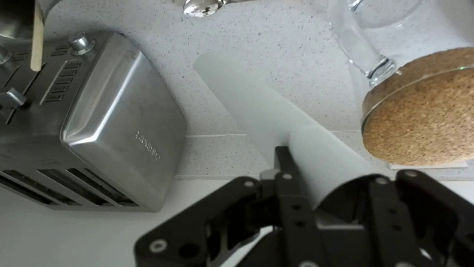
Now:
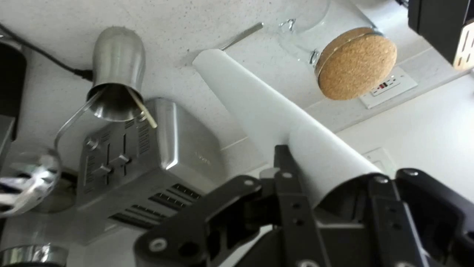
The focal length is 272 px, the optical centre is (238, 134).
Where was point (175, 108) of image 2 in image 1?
[138, 59]
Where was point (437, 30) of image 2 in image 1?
out of view
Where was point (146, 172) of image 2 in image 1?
[36, 136]
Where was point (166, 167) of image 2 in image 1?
[72, 142]
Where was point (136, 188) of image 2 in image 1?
[19, 150]
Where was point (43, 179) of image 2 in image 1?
out of view
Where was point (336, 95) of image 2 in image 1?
[381, 151]
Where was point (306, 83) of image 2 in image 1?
[327, 102]
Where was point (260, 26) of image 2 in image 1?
out of view
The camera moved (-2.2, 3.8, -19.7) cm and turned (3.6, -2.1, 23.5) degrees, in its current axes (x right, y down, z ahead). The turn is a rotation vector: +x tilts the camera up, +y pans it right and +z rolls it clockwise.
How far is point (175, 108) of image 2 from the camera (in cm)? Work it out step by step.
Match in image 1: (138, 59)
Lens distortion: small
Without the rotation = (138, 59) rotated by (-3.6, 2.1, -23.5) degrees = (132, 120)
Shift in x = 132 - 175 = -43 px
Pixels from centre = 132 - 238 = -106 px
Depth = (focal length * move right - pixels from centre * move ahead) / shift = (272 * (-2.2) - (-106) * (-19.7)) / (-43) = (-598.4 - 2088.2) / (-43) = -2686.6 / (-43) = 62.5 cm
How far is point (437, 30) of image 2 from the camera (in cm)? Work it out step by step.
Match in image 1: out of view, so can't triangulate
Estimated depth ≈ 46.6 cm
